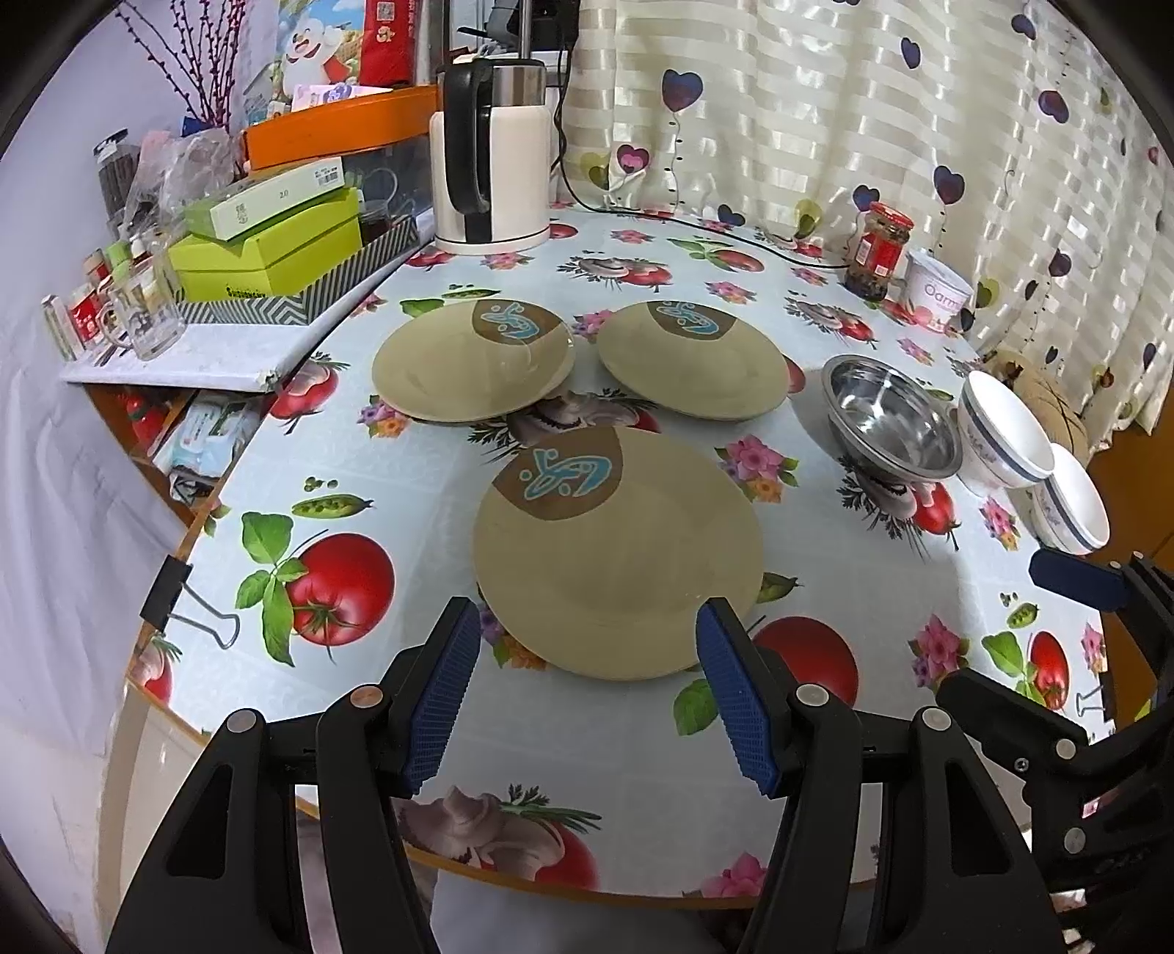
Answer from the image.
Question: I'm about to grab the beige plate at (605,534). How wide is it?
A. 10cm B. 7cm C. 5cm D. 15cm
Answer: D

Question: Find the distance between the white kettle at (491,127) and the camera.
A. 34cm B. 49cm
Answer: A

Question: I want to know how far the beige plate at (605,534) is from the camera.
A. 23cm B. 34cm C. 51cm D. 74cm
Answer: A

Question: What's the distance to the red-lidded jar at (874,260) from the camera position?
A. 44cm B. 155cm C. 83cm
Answer: A

